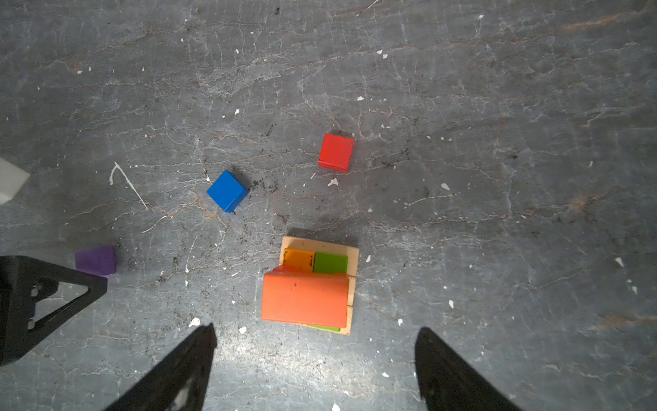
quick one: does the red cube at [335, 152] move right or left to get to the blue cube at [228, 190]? Left
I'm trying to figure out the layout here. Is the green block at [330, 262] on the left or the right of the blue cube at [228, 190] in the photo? Right
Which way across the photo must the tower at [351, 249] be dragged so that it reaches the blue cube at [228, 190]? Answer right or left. Left
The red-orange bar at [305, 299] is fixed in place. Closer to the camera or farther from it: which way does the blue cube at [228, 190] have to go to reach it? Closer
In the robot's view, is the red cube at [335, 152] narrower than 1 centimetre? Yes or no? No
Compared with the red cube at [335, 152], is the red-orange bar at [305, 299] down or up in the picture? Down
